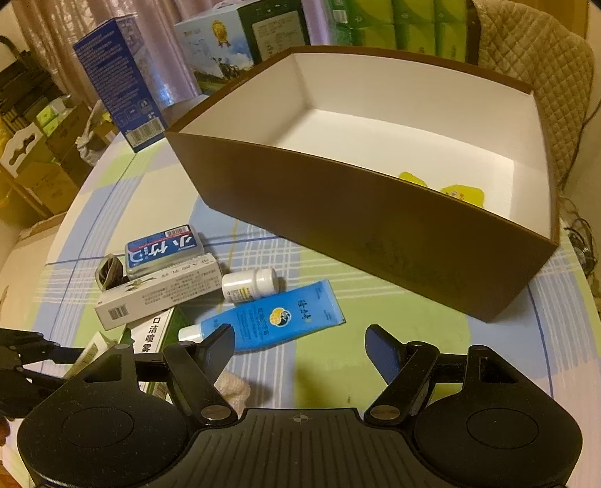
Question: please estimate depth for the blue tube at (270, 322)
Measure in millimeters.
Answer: Approx. 237 mm

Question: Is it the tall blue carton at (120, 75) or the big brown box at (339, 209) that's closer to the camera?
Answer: The big brown box

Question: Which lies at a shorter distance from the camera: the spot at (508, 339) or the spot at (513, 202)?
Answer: The spot at (508, 339)

